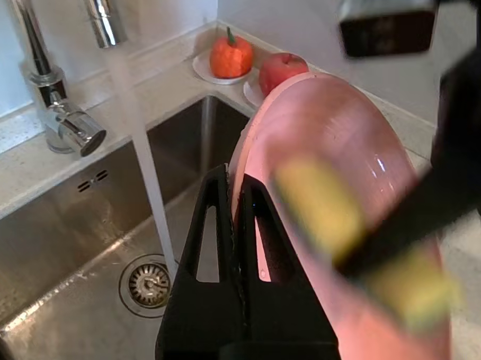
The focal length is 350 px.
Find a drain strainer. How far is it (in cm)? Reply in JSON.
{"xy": [145, 284], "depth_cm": 63.1}
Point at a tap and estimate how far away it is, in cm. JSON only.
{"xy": [74, 134], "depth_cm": 41.4}
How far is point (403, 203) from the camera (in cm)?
14.3
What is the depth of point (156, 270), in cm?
64.8
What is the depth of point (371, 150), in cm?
20.9
